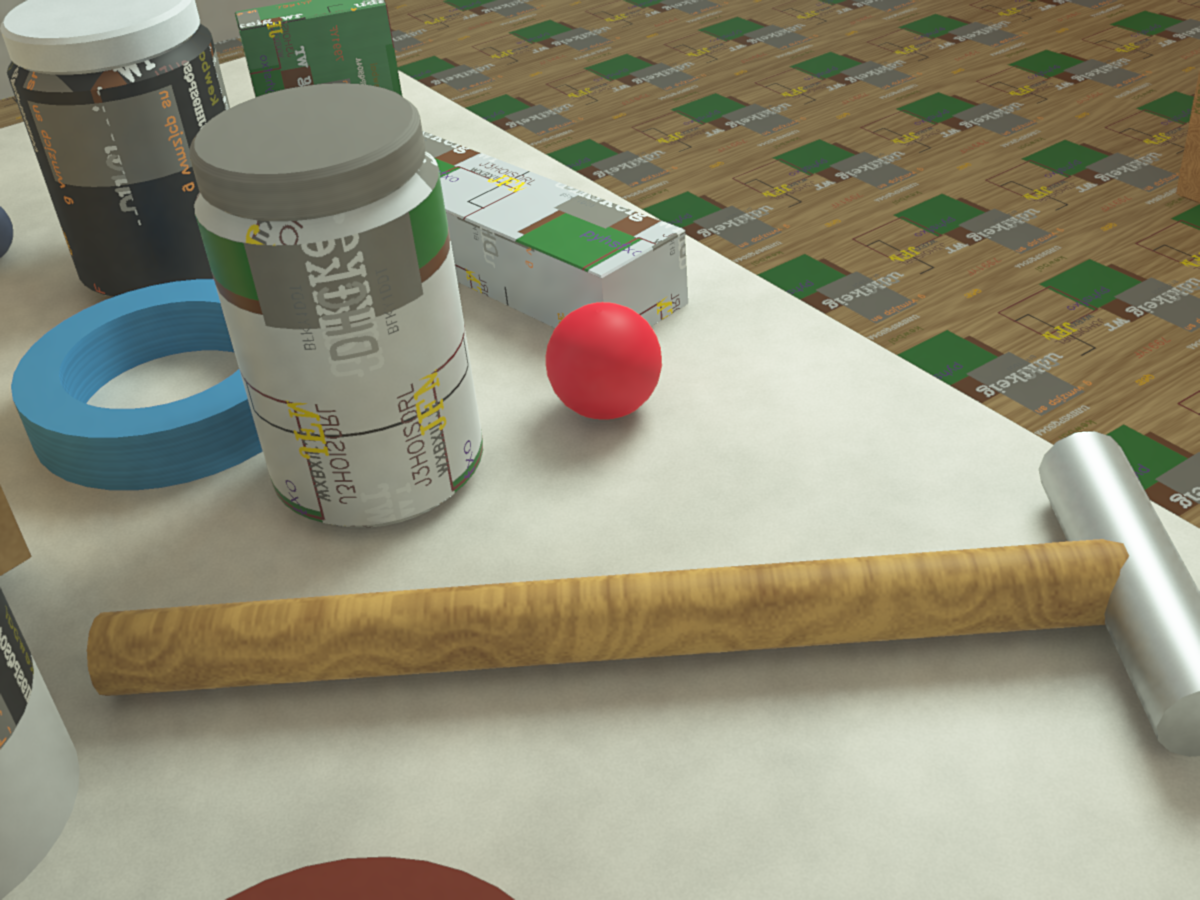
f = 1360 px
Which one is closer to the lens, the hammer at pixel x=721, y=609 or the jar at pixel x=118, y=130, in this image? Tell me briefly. Going with the hammer.
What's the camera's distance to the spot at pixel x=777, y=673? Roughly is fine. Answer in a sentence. It's 40 cm away.
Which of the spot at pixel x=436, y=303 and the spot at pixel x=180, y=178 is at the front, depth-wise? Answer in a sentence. The closer one is the spot at pixel x=436, y=303.
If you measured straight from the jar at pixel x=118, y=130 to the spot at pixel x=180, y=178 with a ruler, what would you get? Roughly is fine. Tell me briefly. Straight line: 3 cm.
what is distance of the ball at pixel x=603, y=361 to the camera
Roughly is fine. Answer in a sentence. I'd say 48 cm.
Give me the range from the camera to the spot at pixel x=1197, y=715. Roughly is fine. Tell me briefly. Estimated at 35 cm.
